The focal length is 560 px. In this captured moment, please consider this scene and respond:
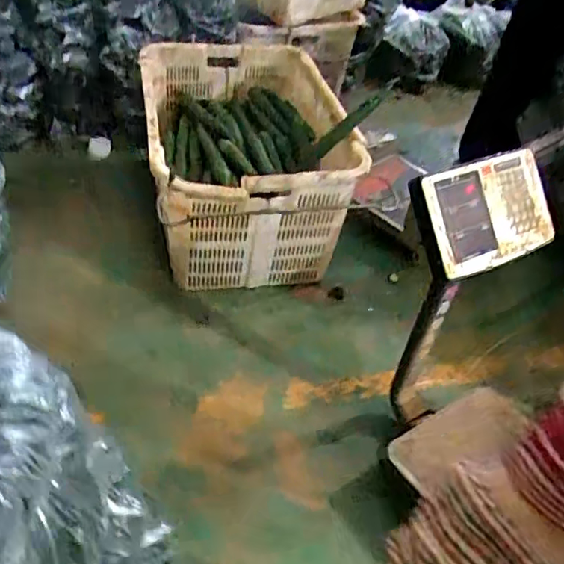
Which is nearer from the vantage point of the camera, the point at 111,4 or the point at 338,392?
the point at 338,392

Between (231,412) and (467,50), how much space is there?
1.95 m

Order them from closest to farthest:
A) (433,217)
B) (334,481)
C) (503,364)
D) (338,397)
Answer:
(433,217) < (334,481) < (338,397) < (503,364)

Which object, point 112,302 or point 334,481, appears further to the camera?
point 112,302

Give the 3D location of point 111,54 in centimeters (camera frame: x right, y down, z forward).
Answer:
(-51.4, -67.9, 167.9)

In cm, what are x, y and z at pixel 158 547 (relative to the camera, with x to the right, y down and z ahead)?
(-18.8, 40.4, 81.2)

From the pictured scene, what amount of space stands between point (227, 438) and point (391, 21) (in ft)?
6.17

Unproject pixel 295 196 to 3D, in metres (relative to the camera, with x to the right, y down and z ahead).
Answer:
(0.027, -0.188, 1.248)

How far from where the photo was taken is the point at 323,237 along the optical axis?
4.611ft

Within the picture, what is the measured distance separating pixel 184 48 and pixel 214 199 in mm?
708

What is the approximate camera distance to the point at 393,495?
3.456ft

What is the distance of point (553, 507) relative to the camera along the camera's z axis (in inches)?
10.86

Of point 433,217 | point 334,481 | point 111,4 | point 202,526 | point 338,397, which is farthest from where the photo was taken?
point 111,4

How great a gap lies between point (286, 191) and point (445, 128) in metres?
1.15

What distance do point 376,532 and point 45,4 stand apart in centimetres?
157.6

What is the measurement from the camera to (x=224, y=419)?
113.9 cm

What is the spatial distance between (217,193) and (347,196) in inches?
12.16

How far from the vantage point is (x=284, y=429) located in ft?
3.76

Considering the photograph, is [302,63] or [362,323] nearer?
[362,323]

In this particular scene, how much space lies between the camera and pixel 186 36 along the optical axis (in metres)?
1.66

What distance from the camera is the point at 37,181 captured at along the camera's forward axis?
5.925ft

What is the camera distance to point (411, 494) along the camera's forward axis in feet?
3.44

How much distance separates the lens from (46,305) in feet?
4.29
